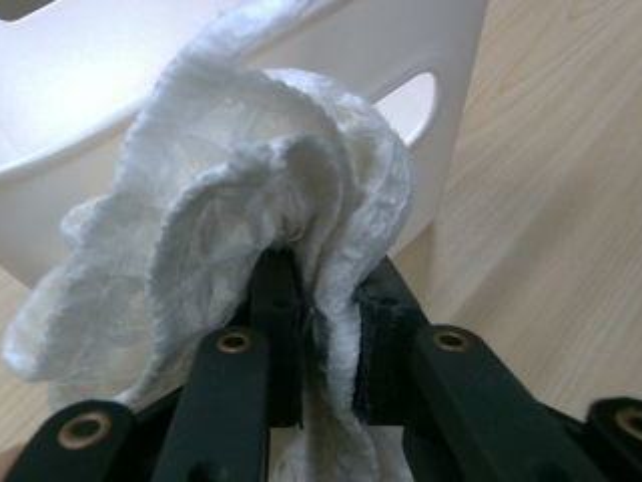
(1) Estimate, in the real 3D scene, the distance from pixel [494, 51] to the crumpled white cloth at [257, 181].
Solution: Somewhere around 11.4 in.
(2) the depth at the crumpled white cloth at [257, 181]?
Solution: About 3.2 in from the camera.
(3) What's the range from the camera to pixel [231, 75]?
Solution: 3.0 in, roughly.
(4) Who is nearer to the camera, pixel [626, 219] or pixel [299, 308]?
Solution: That would be pixel [299, 308].
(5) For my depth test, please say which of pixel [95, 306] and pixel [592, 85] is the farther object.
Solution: Pixel [592, 85] lies farther out.
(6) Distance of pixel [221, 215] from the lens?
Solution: It's 3.3 in away.
